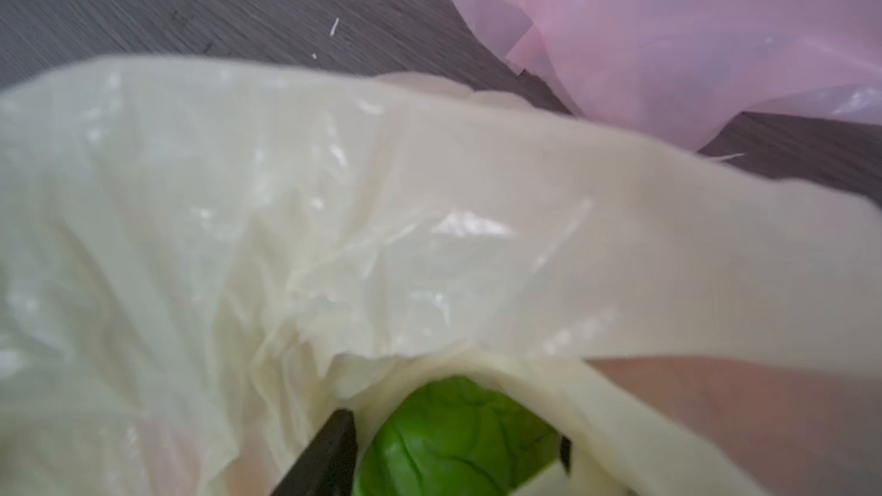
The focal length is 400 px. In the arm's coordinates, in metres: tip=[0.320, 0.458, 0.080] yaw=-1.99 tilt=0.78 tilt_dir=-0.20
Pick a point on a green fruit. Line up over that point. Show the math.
Green fruit: at (441, 488)
Going straight down, the gripper lands at: (473, 427)
Gap right in the image ≈ -0.004 m
Gap up in the image ≈ -0.010 m
Image right, in the arm's axes = (cos(yaw), sin(yaw)) = (cos(-1.99), sin(-1.99)) = (-0.407, -0.913)
Image up, in the arm's axes = (-sin(yaw), cos(yaw)) = (0.913, -0.407)
Move = gap right × image right + gap up × image up = -0.004 × (-0.407, -0.913) + (-0.010) × (0.913, -0.407) = (-0.008, 0.008) m
Target = tip + move = (0.320, 0.458) + (-0.008, 0.008) = (0.312, 0.466) m
Distance to move = √((-0.008)² + 0.008²) = 0.011 m
Lined up already (within 0.02 m)? 0.011 < 0.02, so yes
